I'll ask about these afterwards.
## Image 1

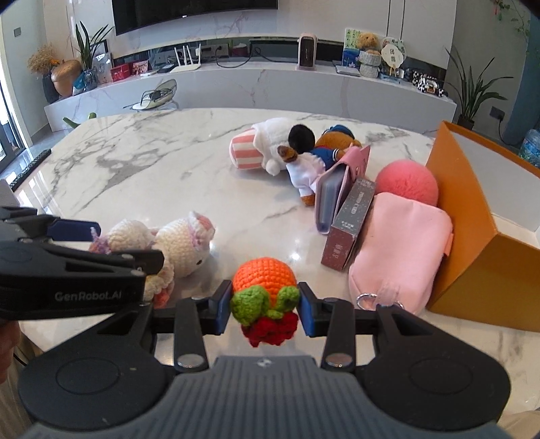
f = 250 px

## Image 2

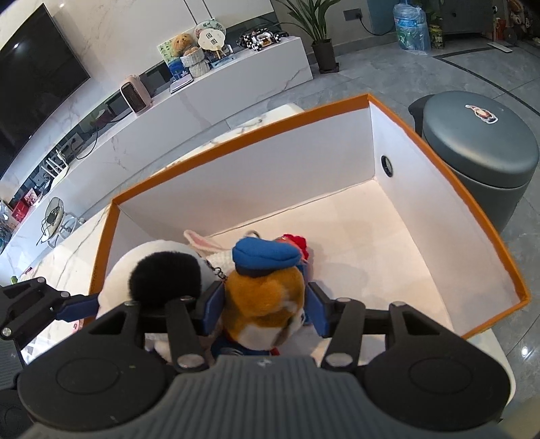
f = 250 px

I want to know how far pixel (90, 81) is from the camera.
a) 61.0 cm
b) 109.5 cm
b
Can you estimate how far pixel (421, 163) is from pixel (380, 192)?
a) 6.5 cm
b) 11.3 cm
b
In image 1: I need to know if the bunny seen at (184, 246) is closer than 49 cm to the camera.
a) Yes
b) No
a
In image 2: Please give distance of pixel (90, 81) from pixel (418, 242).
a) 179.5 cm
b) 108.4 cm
a
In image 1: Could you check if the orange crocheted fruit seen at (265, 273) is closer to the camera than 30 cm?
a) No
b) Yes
b
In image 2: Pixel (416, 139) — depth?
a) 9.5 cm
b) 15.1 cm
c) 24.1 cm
b
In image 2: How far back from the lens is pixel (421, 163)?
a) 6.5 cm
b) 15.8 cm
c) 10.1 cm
b
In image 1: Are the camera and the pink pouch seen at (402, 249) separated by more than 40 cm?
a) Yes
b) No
b
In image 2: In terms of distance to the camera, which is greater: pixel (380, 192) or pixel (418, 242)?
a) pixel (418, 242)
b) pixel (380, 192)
b
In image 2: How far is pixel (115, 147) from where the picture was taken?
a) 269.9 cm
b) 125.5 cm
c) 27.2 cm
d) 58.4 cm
b
